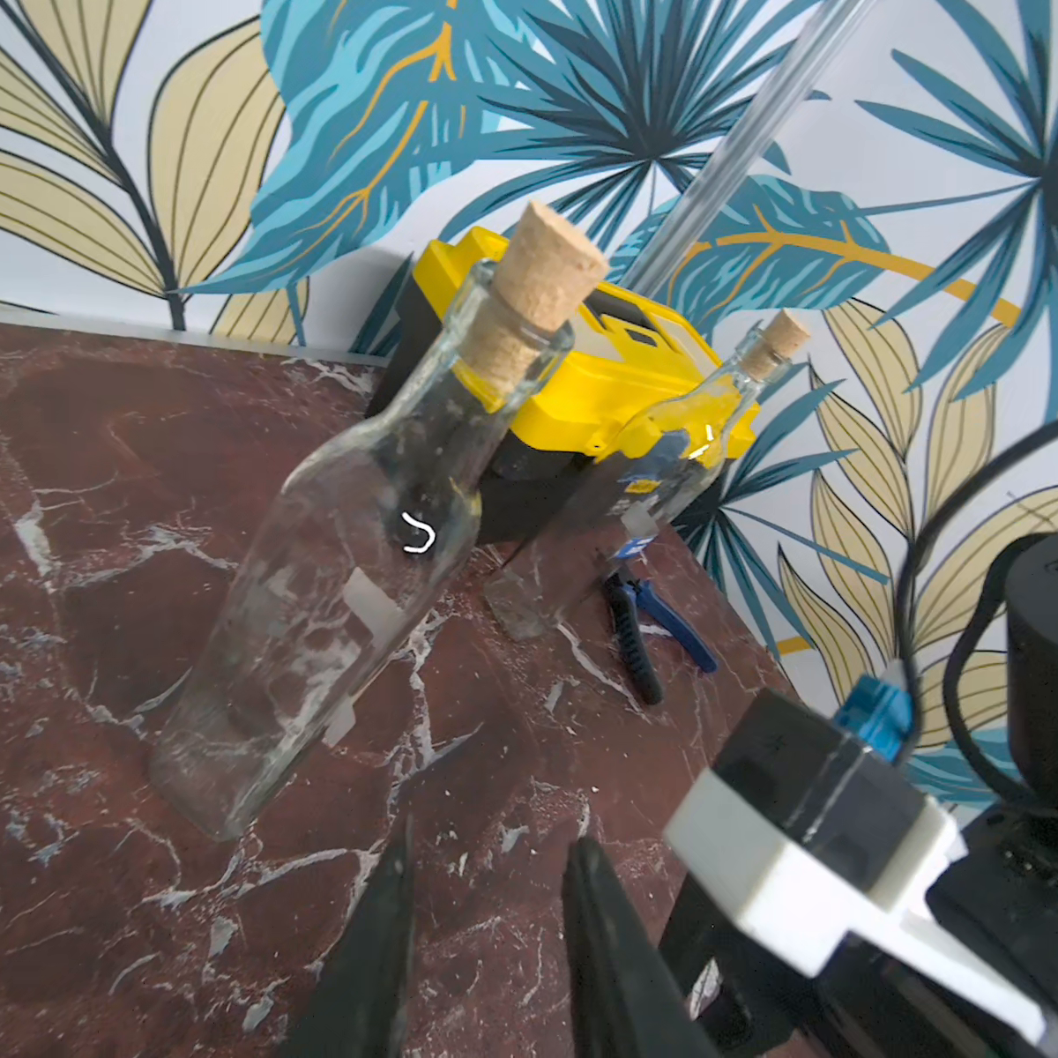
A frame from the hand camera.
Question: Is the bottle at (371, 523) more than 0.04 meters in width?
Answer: Yep

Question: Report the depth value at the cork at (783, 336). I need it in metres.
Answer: 0.326

